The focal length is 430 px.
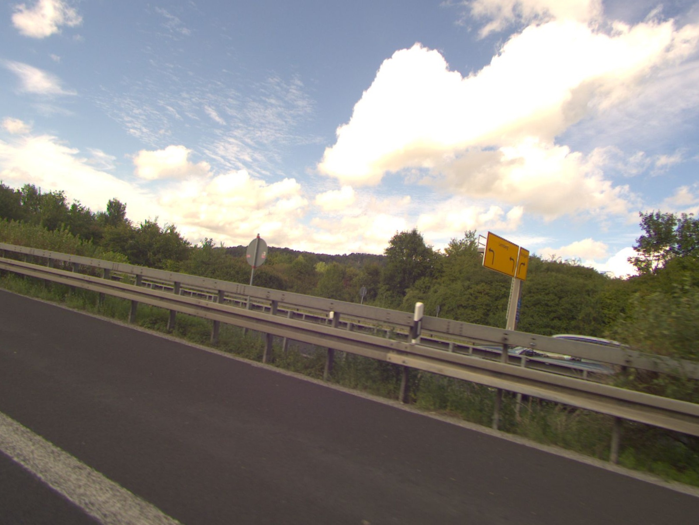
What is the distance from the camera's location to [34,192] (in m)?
72.2

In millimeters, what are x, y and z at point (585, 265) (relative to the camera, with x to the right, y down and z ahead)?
(24240, 327, 45294)

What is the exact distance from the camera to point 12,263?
11.8m

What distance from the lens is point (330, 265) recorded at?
200ft

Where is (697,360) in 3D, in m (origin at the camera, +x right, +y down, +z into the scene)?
(3.71, 1.00, 4.70)

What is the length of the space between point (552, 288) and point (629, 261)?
31.9 ft

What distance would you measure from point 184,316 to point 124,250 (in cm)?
3484

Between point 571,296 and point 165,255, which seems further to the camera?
point 165,255

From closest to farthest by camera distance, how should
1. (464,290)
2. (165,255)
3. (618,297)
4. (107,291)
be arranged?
(107,291) < (618,297) < (165,255) < (464,290)

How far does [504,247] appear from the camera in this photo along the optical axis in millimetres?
33378

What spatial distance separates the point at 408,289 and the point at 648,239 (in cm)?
2335

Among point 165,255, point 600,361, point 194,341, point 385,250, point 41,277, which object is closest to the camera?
point 600,361

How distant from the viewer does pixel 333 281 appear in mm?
59873

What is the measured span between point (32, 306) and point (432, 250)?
47.2 metres

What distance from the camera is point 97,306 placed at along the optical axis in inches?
398

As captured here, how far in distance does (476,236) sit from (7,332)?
170ft

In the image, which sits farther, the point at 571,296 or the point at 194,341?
the point at 571,296

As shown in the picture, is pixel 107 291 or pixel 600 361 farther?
pixel 107 291

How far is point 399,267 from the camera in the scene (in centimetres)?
5177

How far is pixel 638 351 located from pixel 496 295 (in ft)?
132

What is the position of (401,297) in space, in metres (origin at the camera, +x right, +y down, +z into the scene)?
(6.36, 4.14, 52.92)

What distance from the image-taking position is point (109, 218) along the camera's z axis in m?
74.6

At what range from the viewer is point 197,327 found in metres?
8.74
